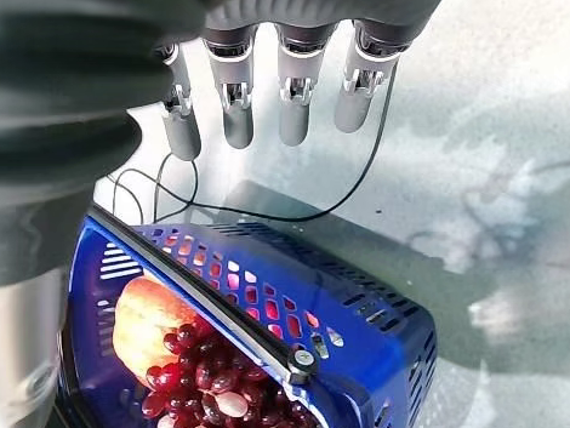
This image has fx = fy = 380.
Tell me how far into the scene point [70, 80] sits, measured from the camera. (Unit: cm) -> Roughly 4.4 cm from the viewpoint.
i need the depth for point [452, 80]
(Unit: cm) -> About 53.3 cm.
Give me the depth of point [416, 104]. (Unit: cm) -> Roughly 56.0 cm from the viewpoint.
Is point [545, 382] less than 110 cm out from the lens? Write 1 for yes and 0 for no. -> 1
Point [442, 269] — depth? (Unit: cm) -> Close to 54.9 cm.
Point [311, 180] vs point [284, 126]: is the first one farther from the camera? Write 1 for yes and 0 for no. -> 1
